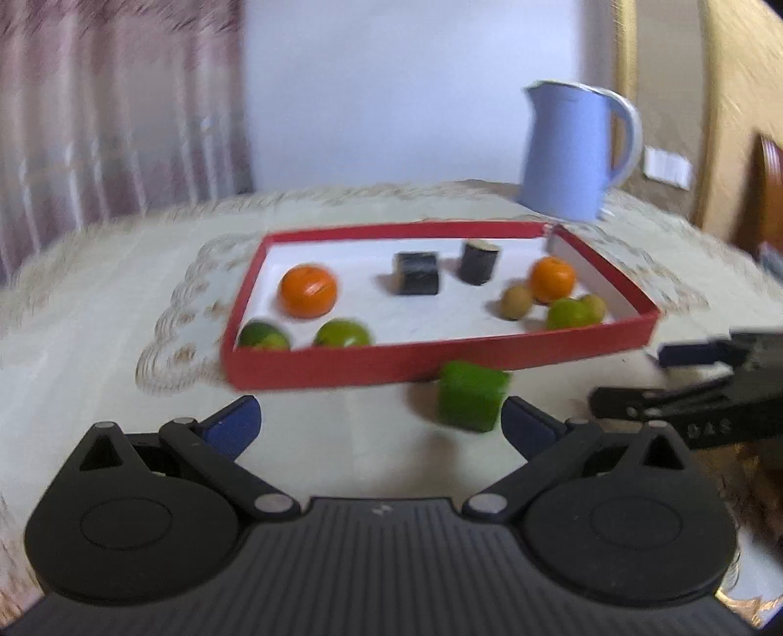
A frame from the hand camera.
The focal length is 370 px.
Do you know how wide the orange @ column 308, row 288 is? A rough figure will do. Reply in plain English.
Answer:
4 centimeters or so.
Tell me which of the light blue kettle and the orange @ column 308, row 288 sits nearer to the lens. Reply in plain English.
Answer:
The orange is nearer the lens.
Estimate the camera's range to the red tray. A rough figure will do. Reply in plain English.
Answer:
Roughly 20 centimeters.
